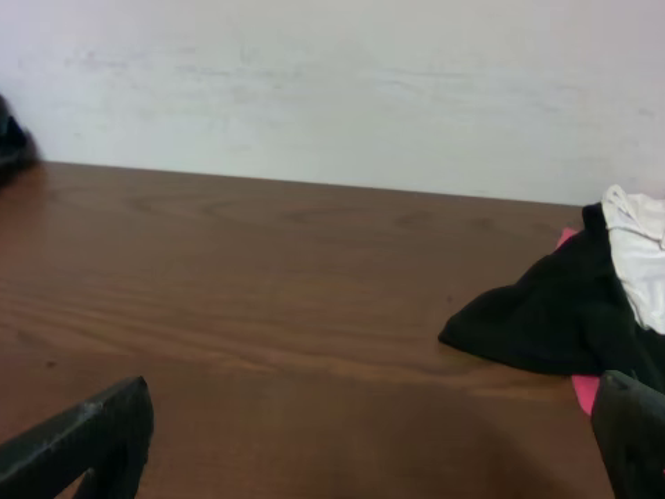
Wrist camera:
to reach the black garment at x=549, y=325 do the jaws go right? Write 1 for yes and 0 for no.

1

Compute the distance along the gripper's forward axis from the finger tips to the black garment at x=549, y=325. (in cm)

22.9 centimeters ahead.

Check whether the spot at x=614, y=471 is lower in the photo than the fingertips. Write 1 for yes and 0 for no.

1.

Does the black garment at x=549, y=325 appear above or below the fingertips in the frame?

The black garment at x=549, y=325 appears above the fingertips in the frame.

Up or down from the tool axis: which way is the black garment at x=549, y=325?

Move the gripper down.

